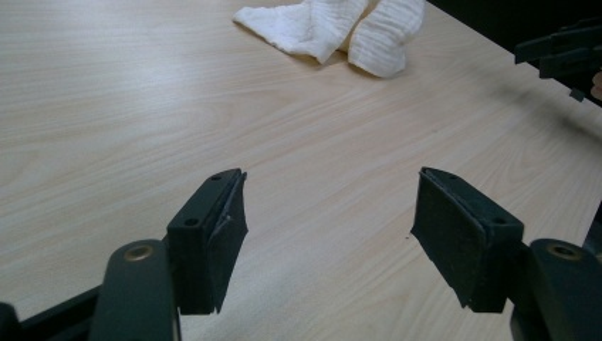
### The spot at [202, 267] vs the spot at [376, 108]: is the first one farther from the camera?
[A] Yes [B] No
[B]

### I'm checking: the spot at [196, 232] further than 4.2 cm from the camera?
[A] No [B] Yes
[B]

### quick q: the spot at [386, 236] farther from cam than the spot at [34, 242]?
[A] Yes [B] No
[A]

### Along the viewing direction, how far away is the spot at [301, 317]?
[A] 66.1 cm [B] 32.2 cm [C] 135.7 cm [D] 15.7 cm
[D]

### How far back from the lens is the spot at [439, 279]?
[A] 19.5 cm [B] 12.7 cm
[A]

